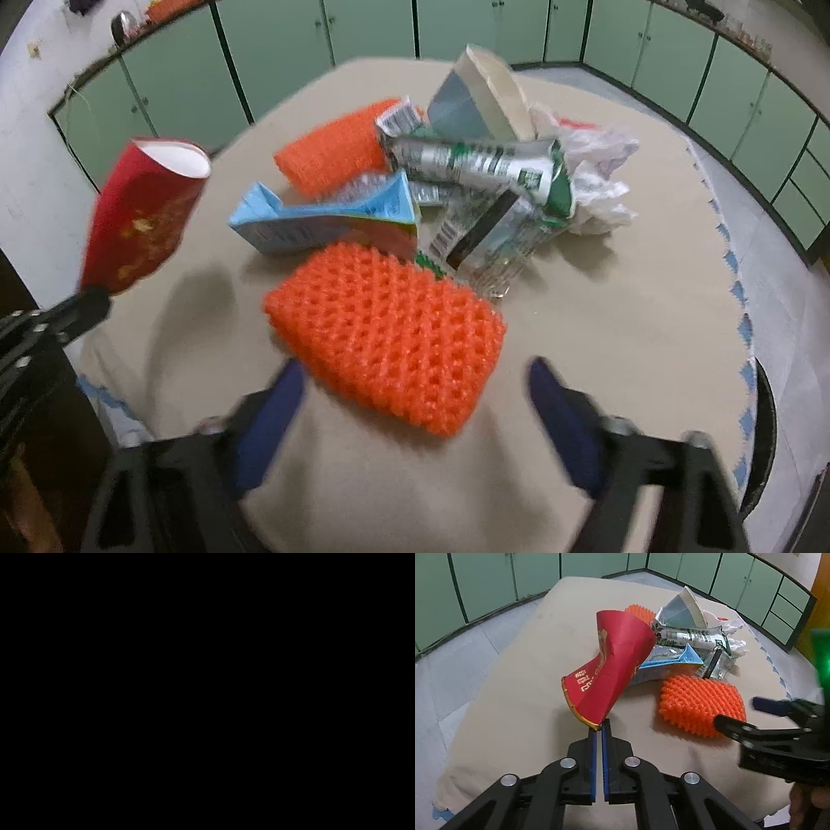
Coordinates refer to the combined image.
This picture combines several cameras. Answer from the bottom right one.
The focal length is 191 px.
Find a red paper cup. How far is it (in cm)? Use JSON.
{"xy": [614, 669], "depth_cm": 11.7}
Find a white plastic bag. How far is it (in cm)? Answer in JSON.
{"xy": [736, 645], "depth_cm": 26.6}
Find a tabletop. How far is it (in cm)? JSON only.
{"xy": [523, 688], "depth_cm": 23.7}
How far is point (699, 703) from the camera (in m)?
0.187
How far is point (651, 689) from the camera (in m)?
0.248
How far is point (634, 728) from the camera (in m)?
0.208
